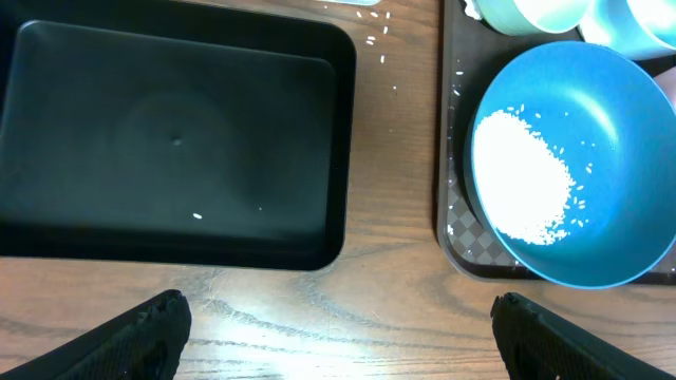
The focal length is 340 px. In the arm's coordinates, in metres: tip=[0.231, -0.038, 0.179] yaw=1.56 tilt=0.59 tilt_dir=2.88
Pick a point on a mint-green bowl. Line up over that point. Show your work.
Mint-green bowl: at (520, 17)
Going straight down, the gripper lands at: (300, 259)
Offset right in the image ≈ 0.166 m
Offset up in the image ≈ 0.193 m
Image right, in the arm's axes = (cos(yaw), sin(yaw)) = (cos(1.56), sin(1.56)) = (0.011, 1.000)
Image up, in the arm's axes = (-sin(yaw), cos(yaw)) = (-1.000, 0.011)
Move = offset right × image right + offset up × image up = 0.166 × (0.011, 1.000) + 0.193 × (-1.000, 0.011) = (-0.191, 0.168) m
New position = tip + move = (0.231, -0.038) + (-0.191, 0.168) = (0.040, 0.130) m
Length of the move = √((-0.191)² + 0.168²) = 0.254 m
Lined up before moving (within 0.02 m)? 0.254 ≥ 0.02, so no
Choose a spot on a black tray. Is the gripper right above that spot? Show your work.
Black tray: at (176, 100)
Going straight down, the gripper lands at: (300, 259)
Offset right in the image ≈ -0.100 m
Offset up in the image ≈ 0.123 m
Image right, in the arm's axes = (cos(yaw), sin(yaw)) = (cos(1.56), sin(1.56)) = (0.011, 1.000)
Image up, in the arm's axes = (-sin(yaw), cos(yaw)) = (-1.000, 0.011)
Move = offset right × image right + offset up × image up = -0.100 × (0.011, 1.000) + 0.123 × (-1.000, 0.011) = (-0.124, -0.099) m
New position = tip + move = (0.231, -0.038) + (-0.124, -0.099) = (0.107, -0.137) m
Length of the move = √((-0.124)² + (-0.099)²) = 0.159 m
Lined up (within 0.02 m)? 0.159 ≥ 0.02, so no
